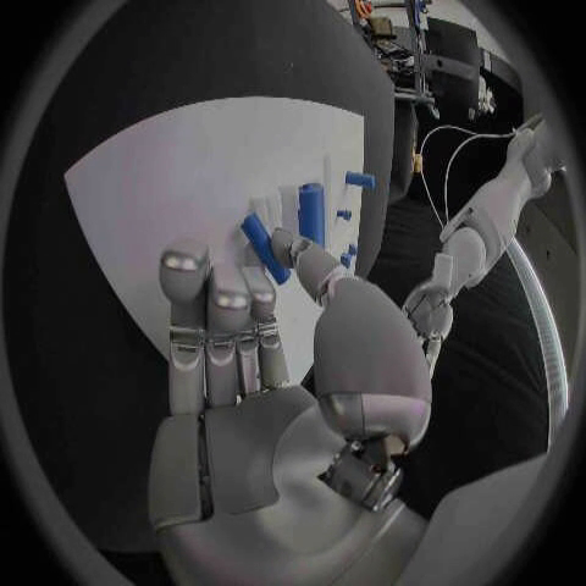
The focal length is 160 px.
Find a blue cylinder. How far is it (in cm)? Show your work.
Location: (311, 206)
Edge pixels: (299, 214), (324, 214)
Apparent size = 324 - 299 = 25 px
True size ≈ 2.3 cm
Depth = focal length × true size / apparent size = 160 × 2.3 / 25 = 14.7 cm
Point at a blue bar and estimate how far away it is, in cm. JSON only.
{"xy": [363, 180], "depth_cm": 19.2}
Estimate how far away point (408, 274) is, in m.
1.173
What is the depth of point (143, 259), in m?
0.074
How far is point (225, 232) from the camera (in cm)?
11.2
